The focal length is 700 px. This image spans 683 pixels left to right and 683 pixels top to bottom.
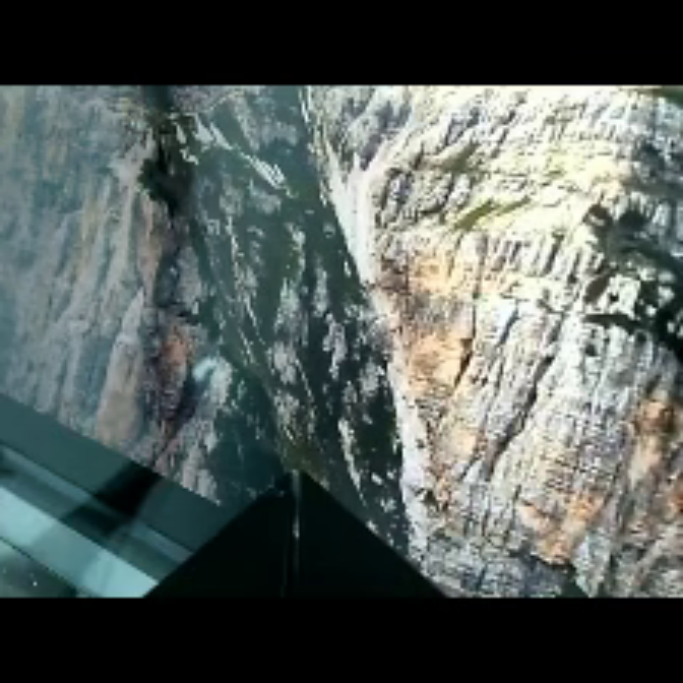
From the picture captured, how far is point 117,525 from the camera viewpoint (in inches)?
21.24

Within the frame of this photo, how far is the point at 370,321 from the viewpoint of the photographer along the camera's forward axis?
43.5 centimetres

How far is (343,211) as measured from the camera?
0.441 metres

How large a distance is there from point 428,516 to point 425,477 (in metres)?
0.024

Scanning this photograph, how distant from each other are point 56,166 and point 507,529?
1.411ft

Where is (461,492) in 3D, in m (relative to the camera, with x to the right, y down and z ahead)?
(0.098, 0.066, 0.415)

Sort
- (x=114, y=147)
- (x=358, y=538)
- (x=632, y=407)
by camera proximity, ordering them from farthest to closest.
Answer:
1. (x=114, y=147)
2. (x=632, y=407)
3. (x=358, y=538)

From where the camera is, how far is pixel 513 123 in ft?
1.285

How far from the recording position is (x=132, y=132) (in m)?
0.517

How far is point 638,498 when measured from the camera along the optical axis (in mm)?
372

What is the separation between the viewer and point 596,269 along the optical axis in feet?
1.230

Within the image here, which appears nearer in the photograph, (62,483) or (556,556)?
(556,556)

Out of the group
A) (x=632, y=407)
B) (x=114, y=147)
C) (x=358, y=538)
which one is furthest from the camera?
(x=114, y=147)

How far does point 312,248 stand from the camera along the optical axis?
1.480 feet

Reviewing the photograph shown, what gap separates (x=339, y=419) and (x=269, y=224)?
0.138 metres

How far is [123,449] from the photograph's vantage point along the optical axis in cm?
53.2

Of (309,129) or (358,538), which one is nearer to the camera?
(358,538)

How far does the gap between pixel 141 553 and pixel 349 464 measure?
18.9cm

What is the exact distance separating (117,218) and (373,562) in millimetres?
439

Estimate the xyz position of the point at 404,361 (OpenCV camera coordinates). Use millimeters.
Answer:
(65, -12, 426)

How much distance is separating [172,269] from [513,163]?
0.794 ft

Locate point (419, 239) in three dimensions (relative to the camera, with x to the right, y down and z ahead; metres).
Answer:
(0.073, -0.085, 0.419)

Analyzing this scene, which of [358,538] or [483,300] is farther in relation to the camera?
[483,300]
